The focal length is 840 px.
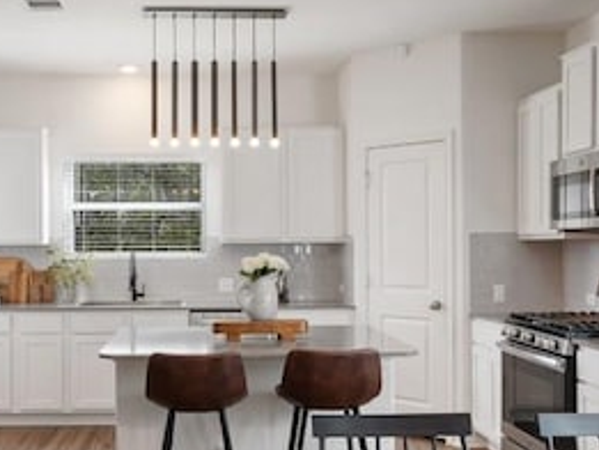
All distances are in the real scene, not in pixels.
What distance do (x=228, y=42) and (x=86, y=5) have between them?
121cm

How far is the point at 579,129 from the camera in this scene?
15.6 feet

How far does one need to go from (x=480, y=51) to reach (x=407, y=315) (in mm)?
1836

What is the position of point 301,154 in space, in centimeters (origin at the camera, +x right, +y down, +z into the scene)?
(0, -54, 651)

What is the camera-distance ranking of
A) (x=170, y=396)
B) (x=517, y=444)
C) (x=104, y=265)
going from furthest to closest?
(x=104, y=265) → (x=517, y=444) → (x=170, y=396)

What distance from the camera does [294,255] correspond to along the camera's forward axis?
22.4 ft

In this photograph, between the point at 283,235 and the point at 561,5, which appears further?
the point at 283,235

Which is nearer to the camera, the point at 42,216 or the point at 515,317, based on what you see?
the point at 515,317

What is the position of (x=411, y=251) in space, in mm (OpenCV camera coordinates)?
(766, 186, 5896)

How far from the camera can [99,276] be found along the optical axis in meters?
6.60

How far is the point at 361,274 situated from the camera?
6171 mm

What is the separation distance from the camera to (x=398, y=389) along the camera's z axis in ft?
19.3

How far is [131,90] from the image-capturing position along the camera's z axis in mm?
6676

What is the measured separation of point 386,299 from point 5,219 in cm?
295

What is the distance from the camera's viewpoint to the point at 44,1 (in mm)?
4597

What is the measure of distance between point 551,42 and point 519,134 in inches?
25.9

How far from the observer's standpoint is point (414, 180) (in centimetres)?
590

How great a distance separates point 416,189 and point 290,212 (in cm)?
109

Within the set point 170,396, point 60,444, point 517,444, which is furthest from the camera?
point 60,444

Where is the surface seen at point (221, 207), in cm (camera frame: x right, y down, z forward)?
(-62, -13, 654)

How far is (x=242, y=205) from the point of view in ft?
21.4

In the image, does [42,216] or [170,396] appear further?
[42,216]

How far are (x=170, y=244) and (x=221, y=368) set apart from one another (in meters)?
3.40
